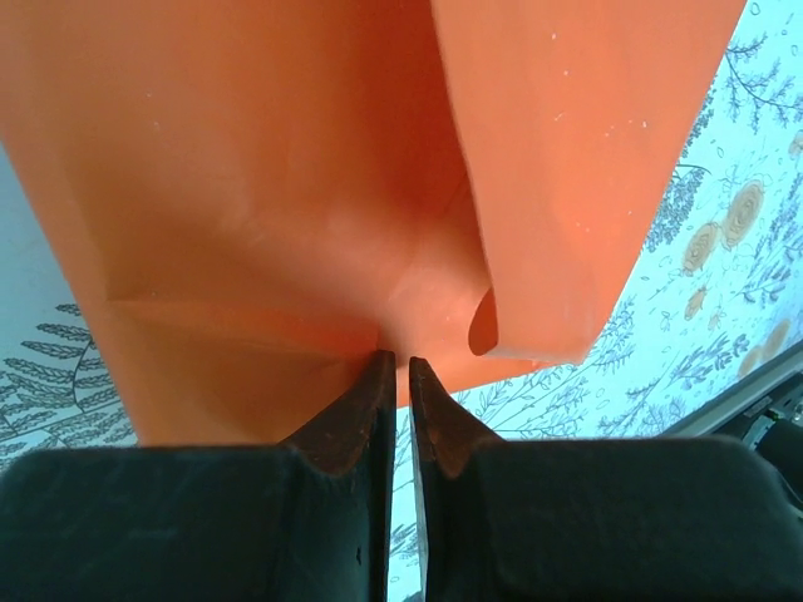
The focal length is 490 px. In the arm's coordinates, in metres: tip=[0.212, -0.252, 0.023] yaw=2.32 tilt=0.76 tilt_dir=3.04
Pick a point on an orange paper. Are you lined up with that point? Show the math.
Orange paper: at (277, 191)
Spot straight below the gripper: (390, 356)
Gap right in the image ~ -0.031 m
Gap up in the image ~ 0.055 m
Image right, in the arm's axes = (cos(yaw), sin(yaw)) = (cos(2.32), sin(2.32)) = (-0.681, 0.732)
Image up, in the arm's axes = (-sin(yaw), cos(yaw)) = (-0.732, -0.681)
Move = gap right * image right + gap up * image up = -0.031 * (-0.681, 0.732) + 0.055 * (-0.732, -0.681) = (-0.019, -0.060) m
Target = tip + move = (0.212, -0.252) + (-0.019, -0.060) = (0.193, -0.312) m
Length of the move = sqrt((-0.019)**2 + (-0.060)**2) = 0.063 m
Lined up (within 0.02 m)? 0.063 >= 0.02, so no
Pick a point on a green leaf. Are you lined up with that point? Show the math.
Green leaf: at (52, 375)
Spot straight below the gripper: (390, 356)
Gap right in the image ~ -0.086 m
Gap up in the image ~ 0.018 m (measured parallel to the ground, though from here the point appears below the landing spot)
Image right, in the arm's axes = (cos(yaw), sin(yaw)) = (cos(2.32), sin(2.32)) = (-0.681, 0.732)
Image up, in the arm's axes = (-sin(yaw), cos(yaw)) = (-0.732, -0.681)
Move = gap right * image right + gap up * image up = -0.086 * (-0.681, 0.732) + 0.018 * (-0.732, -0.681) = (0.045, -0.075) m
Target = tip + move = (0.212, -0.252) + (0.045, -0.075) = (0.257, -0.327) m
Length of the move = sqrt(0.045**2 + (-0.075)**2) = 0.087 m
Lined up (within 0.02 m)? 0.087 >= 0.02, so no
